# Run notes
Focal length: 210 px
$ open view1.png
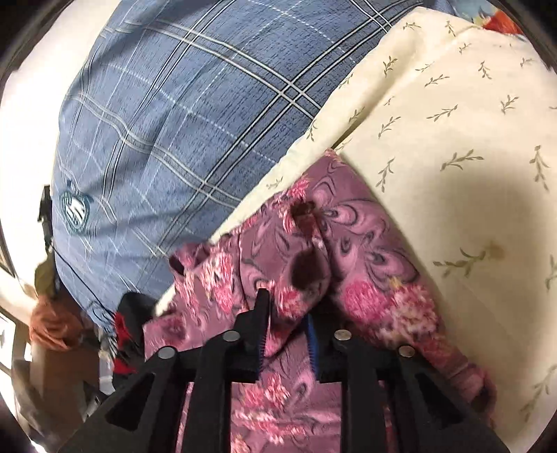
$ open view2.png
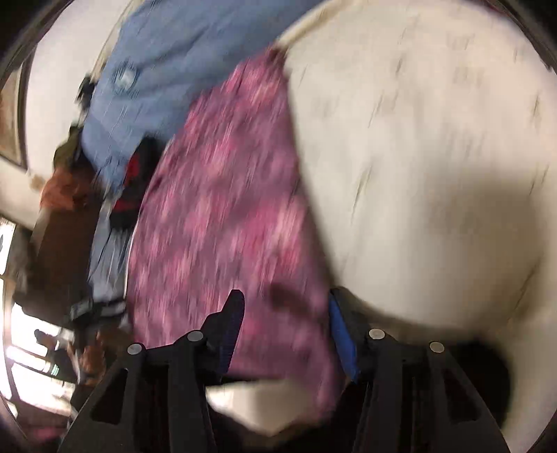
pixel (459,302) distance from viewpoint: 7 cm
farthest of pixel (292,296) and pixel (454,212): pixel (292,296)
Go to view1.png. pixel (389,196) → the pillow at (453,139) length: 6 cm
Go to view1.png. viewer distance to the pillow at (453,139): 9 cm
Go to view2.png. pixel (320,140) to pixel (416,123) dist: 6 cm
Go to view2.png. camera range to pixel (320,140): 12 cm
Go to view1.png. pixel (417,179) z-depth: 10 cm
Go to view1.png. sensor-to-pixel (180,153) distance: 22 cm
